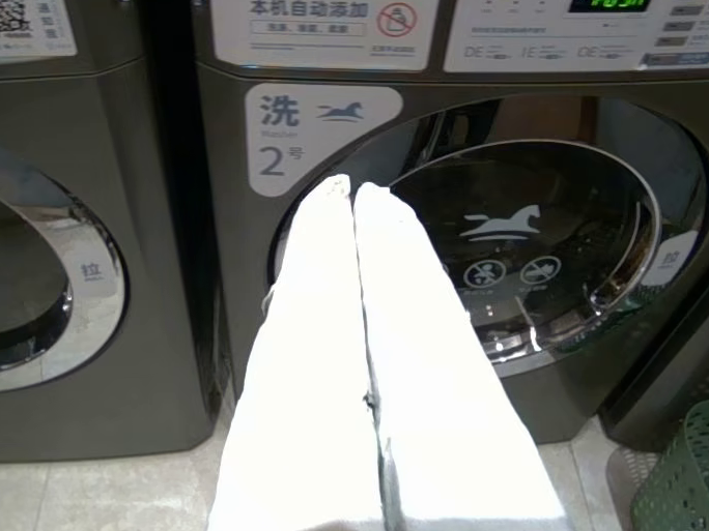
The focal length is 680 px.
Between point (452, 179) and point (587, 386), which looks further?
point (587, 386)

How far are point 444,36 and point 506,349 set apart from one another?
1.845 feet

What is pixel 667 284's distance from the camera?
3.184ft

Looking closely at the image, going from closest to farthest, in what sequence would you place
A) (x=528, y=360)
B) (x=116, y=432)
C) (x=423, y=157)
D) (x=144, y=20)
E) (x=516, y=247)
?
(x=144, y=20)
(x=423, y=157)
(x=516, y=247)
(x=528, y=360)
(x=116, y=432)

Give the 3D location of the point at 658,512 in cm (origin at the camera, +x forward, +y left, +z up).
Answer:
(118.8, -49.9, -40.9)

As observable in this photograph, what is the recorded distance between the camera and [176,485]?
1264 mm

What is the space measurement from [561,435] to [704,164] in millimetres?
709

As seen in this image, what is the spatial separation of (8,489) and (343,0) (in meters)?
1.11

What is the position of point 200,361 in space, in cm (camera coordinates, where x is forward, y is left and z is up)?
(111.4, 25.4, -15.8)

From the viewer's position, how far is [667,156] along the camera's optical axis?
0.78 m

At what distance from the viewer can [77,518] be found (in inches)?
47.53

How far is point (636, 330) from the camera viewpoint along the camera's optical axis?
107.6 cm

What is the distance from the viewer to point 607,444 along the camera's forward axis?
1406 millimetres

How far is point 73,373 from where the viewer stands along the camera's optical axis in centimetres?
101.7

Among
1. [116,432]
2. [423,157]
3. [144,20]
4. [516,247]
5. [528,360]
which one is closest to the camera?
[144,20]

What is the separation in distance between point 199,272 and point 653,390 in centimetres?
81.1

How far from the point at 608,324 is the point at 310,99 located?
604 mm

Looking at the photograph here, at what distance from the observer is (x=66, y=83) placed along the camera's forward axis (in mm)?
624

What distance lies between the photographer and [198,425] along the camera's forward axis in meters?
1.24

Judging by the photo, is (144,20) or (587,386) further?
(587,386)

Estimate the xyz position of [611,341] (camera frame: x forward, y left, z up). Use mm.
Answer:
(1079, -384, -114)

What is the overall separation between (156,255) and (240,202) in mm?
158

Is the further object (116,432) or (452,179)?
(116,432)
